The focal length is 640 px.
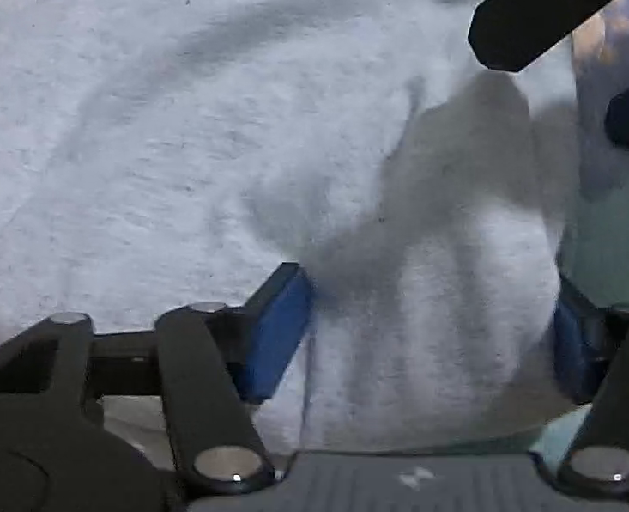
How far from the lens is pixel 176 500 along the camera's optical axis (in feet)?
0.213

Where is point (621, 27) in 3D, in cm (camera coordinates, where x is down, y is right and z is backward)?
(-7.9, 10.8, -19.8)

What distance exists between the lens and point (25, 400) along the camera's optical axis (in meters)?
0.076

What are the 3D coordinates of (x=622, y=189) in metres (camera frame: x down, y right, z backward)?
(-0.017, 0.090, -0.173)

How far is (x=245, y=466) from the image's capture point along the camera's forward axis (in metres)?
0.069

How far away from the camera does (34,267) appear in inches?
7.25

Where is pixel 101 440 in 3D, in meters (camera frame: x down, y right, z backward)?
(0.022, -0.025, -0.070)

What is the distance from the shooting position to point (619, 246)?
0.166 metres

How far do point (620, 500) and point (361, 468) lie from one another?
1.10 inches

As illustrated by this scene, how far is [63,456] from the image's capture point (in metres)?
0.067

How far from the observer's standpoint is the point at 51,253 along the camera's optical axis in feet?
0.611

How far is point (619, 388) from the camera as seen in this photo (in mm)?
75

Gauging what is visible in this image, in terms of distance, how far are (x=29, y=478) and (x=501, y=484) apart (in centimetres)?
5.1

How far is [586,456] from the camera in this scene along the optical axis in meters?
0.064
